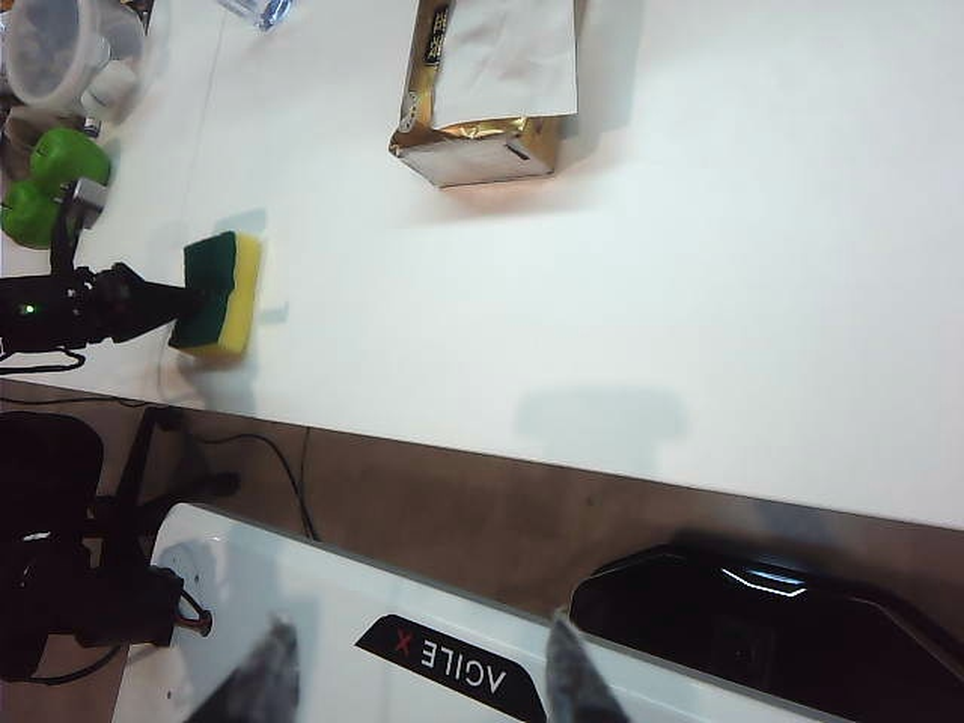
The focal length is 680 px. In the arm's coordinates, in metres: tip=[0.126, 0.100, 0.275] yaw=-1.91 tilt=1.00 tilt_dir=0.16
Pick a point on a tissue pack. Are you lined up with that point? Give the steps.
Tissue pack: pixel (497, 149)
Where the gripper would land, going straight down: (834, 589)
Error right in the image ≈ -0.147 m
Error up in the image ≈ 0.242 m
Image right, in the arm's axes = (cos(yaw), sin(yaw)) = (cos(-1.91), sin(-1.91)) = (-0.333, -0.943)
Image up, in the arm's axes = (-sin(yaw), cos(yaw)) = (0.943, -0.333)
Move = error right × image right + error up × image up = -0.147 × (-0.333, -0.943) + 0.242 × (0.943, -0.333) = (0.277, 0.058) m
Target = tip + move = (0.126, 0.100) + (0.277, 0.058) = (0.403, 0.158) m
Length of the move = √(0.277² + 0.058²) = 0.283 m
Lined up (within 0.02 m)? 0.283 ≥ 0.02, so no
